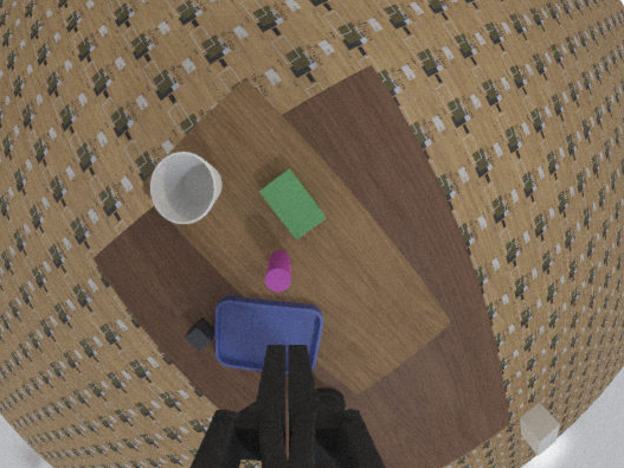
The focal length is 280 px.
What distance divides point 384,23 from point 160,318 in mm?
1425

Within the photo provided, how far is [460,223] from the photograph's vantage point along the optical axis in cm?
128.8

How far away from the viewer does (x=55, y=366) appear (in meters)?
1.307

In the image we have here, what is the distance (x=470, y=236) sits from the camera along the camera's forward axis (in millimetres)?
1309

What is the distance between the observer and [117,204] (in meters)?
1.130

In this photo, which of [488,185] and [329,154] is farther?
[488,185]

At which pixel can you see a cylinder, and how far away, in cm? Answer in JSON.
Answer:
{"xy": [278, 271], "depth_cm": 36.1}

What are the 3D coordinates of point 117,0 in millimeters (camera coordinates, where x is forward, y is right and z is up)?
(878, -995, 1233)

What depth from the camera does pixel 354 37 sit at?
1058 millimetres

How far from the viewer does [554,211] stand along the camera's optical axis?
133.6cm

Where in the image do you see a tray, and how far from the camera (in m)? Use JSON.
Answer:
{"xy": [262, 328], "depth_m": 0.468}

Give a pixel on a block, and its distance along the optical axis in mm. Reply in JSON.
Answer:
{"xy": [293, 204], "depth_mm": 397}

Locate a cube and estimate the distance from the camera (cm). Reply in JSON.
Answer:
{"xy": [200, 334], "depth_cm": 42.8}

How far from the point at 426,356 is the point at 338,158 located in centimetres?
42.5

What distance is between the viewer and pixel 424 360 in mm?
520

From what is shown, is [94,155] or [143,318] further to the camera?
[94,155]

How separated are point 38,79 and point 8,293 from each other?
4.852 feet

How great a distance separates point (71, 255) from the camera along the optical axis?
1157 mm

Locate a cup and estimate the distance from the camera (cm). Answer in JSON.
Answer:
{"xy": [185, 187], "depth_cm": 40.5}

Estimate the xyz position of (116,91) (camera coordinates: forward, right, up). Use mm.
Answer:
(1008, -919, 679)

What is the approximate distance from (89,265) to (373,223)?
1.482 metres

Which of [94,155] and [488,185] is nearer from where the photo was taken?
[94,155]
